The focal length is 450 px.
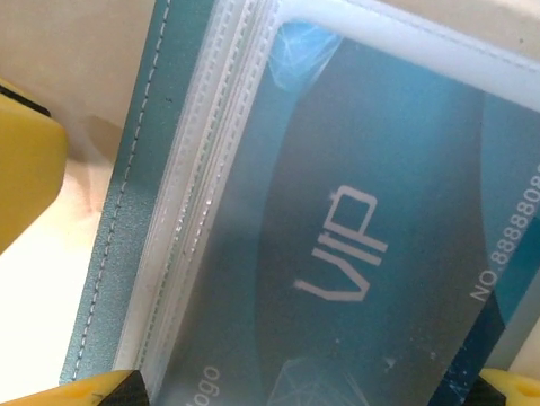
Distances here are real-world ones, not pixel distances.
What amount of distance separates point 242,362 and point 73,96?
0.219ft

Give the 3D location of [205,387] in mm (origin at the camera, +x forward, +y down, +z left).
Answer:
(88, 37, 13)

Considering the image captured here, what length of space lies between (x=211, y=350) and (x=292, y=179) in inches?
1.47

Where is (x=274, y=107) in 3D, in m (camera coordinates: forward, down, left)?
(0.074, -0.016, -0.001)

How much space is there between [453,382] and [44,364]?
0.10 m

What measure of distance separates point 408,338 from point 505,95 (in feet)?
0.14

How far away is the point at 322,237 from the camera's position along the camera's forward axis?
0.08m

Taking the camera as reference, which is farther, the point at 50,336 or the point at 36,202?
the point at 50,336

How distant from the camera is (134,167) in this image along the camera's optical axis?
0.09m

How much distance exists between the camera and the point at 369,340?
0.08m

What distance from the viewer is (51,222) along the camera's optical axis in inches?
4.12

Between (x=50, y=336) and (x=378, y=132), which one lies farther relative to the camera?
(x=50, y=336)

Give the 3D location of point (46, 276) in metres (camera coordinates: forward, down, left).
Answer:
(0.107, 0.017, 0.052)

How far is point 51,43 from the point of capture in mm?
99

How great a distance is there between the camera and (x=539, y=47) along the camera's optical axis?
0.273 ft

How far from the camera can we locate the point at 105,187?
0.10m

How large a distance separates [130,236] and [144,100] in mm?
27

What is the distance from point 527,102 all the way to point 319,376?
5.9cm

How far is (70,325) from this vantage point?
0.352ft

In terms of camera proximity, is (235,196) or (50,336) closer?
(235,196)

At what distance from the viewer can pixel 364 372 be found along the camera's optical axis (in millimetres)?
79
